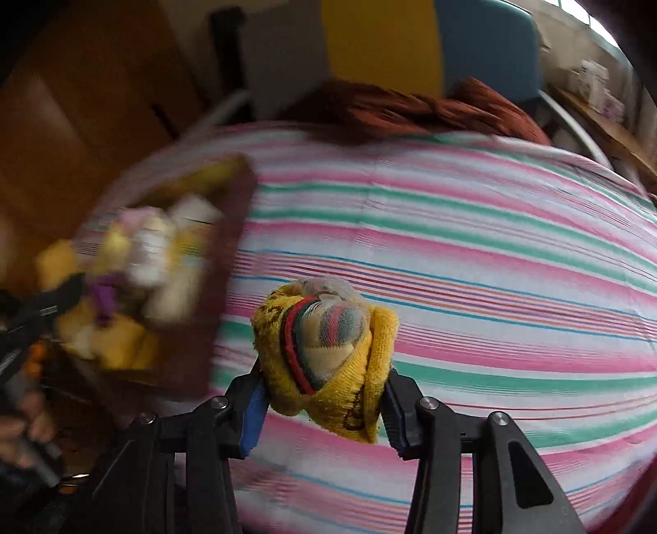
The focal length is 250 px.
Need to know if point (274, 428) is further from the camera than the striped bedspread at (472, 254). nope
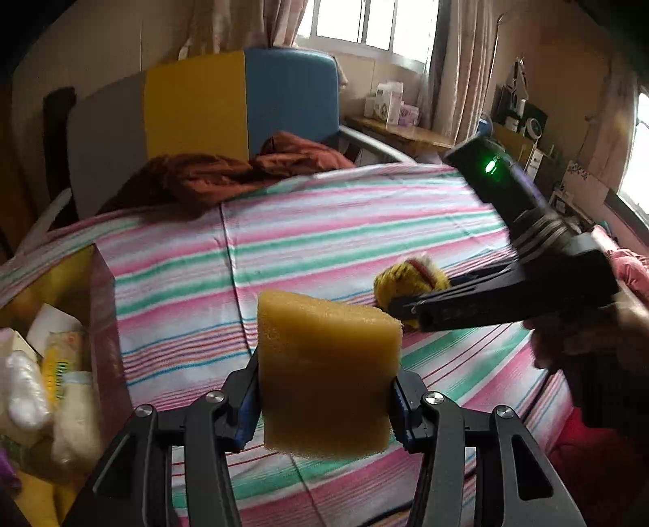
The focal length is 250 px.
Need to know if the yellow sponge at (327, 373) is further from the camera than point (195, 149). nope
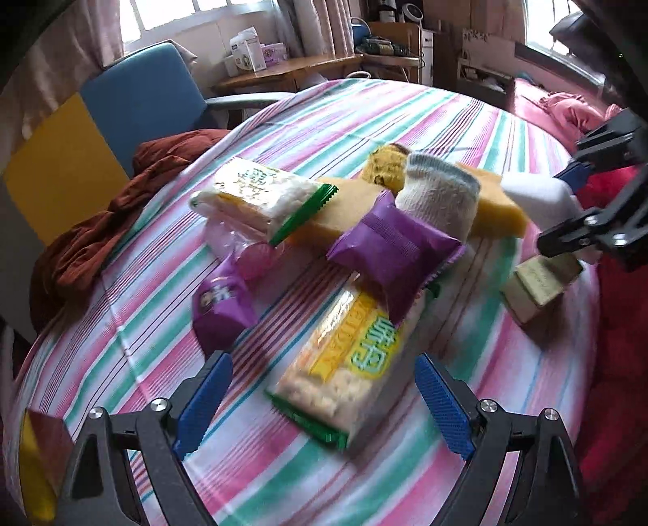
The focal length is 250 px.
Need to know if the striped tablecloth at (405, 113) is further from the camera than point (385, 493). yep
